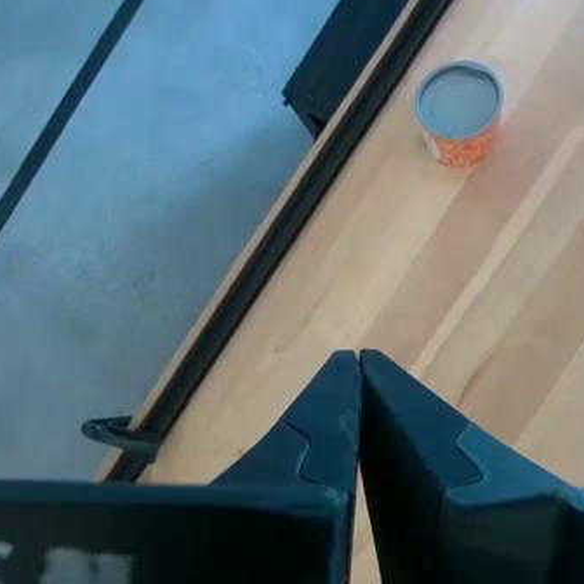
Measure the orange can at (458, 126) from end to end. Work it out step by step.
Real span ≈ 8.0 cm
Opposite edges: (458, 61), (458, 165)
Span in pixels = 165 - 61 = 104 px
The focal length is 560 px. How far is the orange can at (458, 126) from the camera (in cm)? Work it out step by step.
Depth = focal length * real span / span in pixels = 560 * 8.0 / 104 = 43.1 cm
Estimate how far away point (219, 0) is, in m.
1.650
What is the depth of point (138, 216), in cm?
159.3
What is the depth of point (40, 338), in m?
1.620
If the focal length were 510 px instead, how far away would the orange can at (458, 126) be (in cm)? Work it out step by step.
Depth = focal length * real span / span in pixels = 510 * 8.0 / 104 = 39.2 cm
